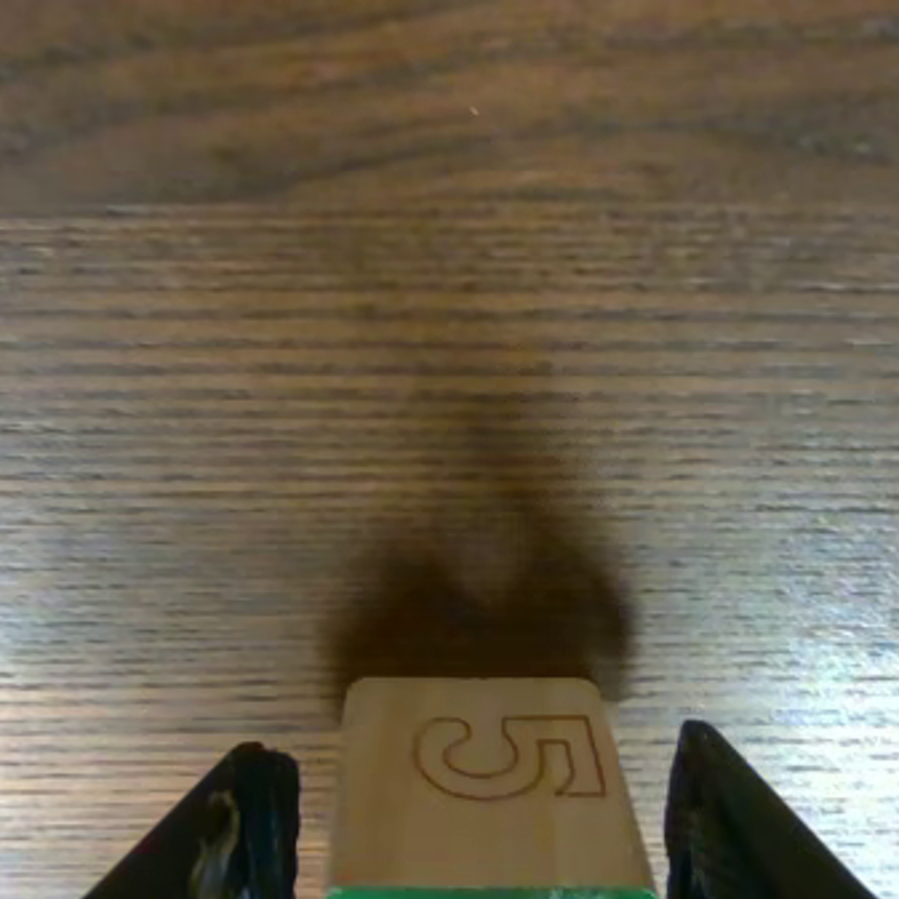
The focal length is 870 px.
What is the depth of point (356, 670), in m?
0.103
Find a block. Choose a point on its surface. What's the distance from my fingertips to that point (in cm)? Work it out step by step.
Where the fingertips would meet: at (440, 789), depth ≈ 9.5 cm
Block: at (486, 844), depth ≈ 7.9 cm
Ahead = object depth − fingertip depth = 7.9 − 9.5 = -1.6 cm
Right of the fingertips ≈ 0.4 cm
Down from the fingertips ≈ -0.1 cm
Distance = √(ahead² + right² + down²) = √((-1.6)² + 0.4² + (-0.1)²) = 1.7 cm
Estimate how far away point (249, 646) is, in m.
0.102
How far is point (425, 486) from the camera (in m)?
0.094
